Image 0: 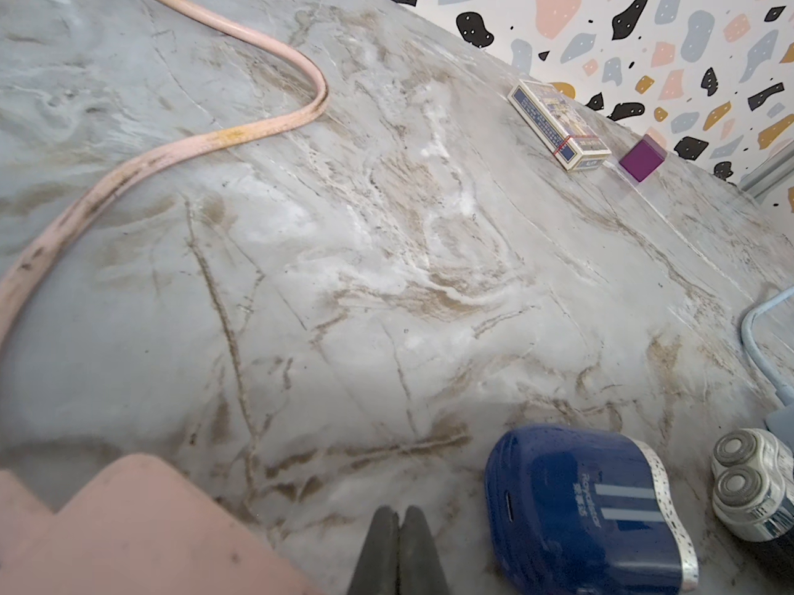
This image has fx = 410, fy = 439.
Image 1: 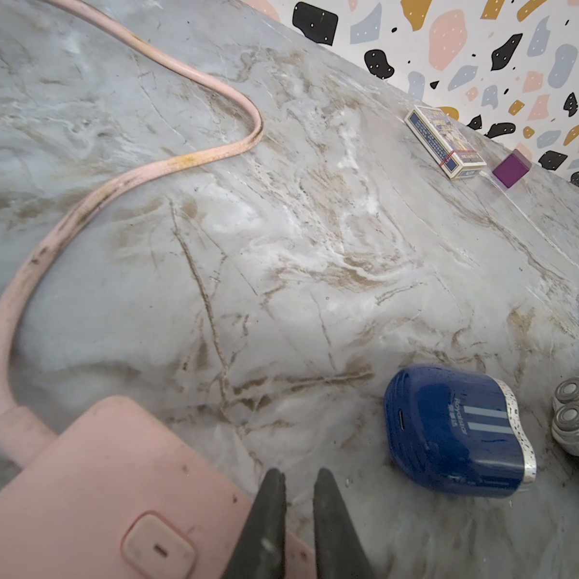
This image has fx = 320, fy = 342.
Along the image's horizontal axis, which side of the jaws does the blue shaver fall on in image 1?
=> right
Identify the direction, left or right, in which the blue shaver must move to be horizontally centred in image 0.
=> left
